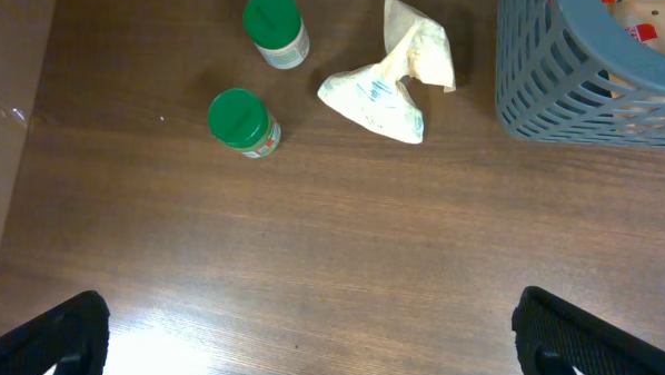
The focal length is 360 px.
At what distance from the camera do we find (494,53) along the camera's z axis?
1.521 ft

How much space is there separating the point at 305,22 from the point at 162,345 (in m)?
0.478

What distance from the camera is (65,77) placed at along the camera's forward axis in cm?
54.8

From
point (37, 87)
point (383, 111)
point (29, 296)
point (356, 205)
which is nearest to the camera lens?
point (383, 111)

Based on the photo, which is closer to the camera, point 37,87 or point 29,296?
point 29,296

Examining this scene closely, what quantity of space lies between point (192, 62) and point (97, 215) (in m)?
0.258

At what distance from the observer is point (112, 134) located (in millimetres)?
525

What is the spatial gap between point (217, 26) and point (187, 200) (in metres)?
0.258

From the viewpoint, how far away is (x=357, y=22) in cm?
49.5

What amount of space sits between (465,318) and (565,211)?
0.574 feet

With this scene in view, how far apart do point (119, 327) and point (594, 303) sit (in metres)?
0.597

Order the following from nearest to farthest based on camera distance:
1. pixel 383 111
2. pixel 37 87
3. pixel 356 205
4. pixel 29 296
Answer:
1. pixel 383 111
2. pixel 356 205
3. pixel 29 296
4. pixel 37 87

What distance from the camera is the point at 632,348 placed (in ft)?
0.208

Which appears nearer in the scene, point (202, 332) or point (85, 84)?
point (202, 332)

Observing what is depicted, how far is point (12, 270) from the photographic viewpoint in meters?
0.519

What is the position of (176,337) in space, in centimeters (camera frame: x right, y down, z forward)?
(-20.5, 19.7, 47.4)

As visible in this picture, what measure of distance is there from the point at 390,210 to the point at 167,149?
322mm

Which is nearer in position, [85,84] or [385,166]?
[385,166]

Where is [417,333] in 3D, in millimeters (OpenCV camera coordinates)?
(102, 175, 435)

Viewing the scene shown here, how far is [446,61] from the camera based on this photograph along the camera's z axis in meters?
0.421

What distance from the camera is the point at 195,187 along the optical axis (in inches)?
19.55

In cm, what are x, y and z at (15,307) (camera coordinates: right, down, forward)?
(-45.2, 17.1, 51.1)

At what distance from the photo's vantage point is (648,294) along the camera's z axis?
0.406 meters
